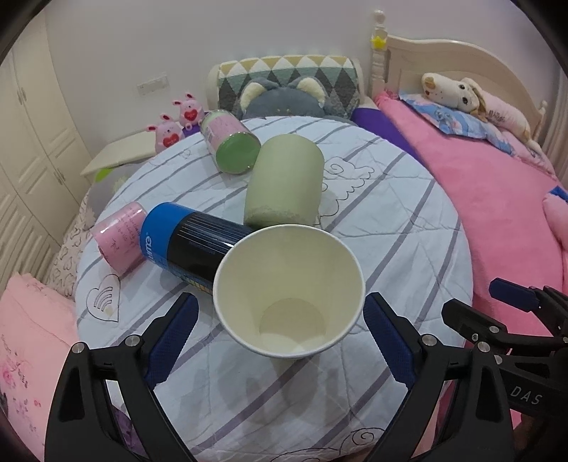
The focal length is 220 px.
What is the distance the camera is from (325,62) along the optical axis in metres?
0.76

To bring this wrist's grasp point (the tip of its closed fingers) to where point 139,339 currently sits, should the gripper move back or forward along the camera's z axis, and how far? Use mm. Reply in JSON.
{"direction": "back", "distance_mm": 65}

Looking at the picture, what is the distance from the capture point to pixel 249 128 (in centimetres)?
39.1

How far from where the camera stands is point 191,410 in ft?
0.39

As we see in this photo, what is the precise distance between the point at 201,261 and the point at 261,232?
57 millimetres

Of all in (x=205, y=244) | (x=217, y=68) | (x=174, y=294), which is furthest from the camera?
(x=217, y=68)

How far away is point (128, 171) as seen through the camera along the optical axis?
0.88m

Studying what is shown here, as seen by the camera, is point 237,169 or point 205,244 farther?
point 237,169

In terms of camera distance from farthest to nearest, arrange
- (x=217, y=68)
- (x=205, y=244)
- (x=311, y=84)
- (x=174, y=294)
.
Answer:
(x=217, y=68) > (x=311, y=84) > (x=174, y=294) > (x=205, y=244)

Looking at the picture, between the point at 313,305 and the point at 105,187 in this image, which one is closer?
the point at 313,305

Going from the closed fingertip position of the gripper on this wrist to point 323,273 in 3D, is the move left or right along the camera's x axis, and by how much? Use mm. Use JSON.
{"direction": "right", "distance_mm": 27}

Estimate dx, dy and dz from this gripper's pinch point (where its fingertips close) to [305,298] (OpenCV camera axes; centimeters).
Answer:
(1.9, 1.3, 2.4)

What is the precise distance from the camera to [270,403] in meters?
0.12

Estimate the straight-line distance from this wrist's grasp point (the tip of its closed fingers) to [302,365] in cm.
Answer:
6.7

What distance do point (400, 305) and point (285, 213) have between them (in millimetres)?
125

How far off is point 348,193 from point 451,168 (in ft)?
1.79

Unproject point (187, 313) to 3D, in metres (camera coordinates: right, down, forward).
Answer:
(-0.046, 0.040, 0.098)

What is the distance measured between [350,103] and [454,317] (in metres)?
0.98

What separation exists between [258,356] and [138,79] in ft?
5.03

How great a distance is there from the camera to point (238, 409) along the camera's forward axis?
12.2 centimetres

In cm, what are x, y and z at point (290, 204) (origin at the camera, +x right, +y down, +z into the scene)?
(0.9, -2.4, 17.5)

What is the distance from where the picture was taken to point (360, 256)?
19.6 cm

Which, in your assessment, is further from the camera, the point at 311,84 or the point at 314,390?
the point at 311,84

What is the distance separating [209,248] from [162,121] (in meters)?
0.67

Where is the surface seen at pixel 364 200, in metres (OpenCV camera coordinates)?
(0.100, -0.038, 0.242)

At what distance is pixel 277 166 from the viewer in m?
0.19

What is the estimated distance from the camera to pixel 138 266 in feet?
0.68
